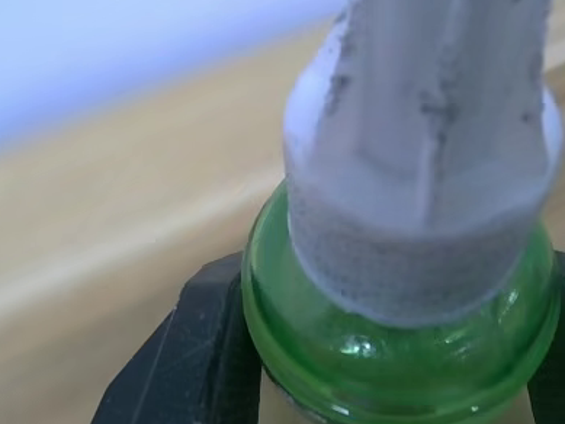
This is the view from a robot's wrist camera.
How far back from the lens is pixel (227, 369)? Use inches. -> approximately 2.6 in
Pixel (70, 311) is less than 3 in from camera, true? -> no
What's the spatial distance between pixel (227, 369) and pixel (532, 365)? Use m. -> approximately 0.037 m
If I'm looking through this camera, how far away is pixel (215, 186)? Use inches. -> approximately 5.9 in
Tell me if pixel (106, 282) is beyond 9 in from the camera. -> no
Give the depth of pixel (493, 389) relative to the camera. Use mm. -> approximately 65 mm
